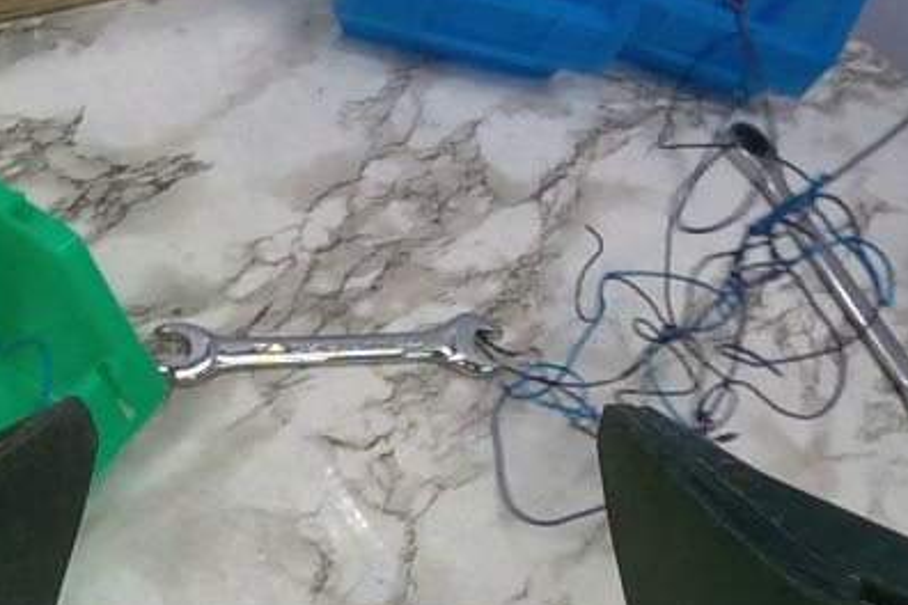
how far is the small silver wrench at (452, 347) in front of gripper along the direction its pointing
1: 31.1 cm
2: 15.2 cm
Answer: 2
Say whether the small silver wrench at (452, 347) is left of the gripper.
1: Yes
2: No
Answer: 2
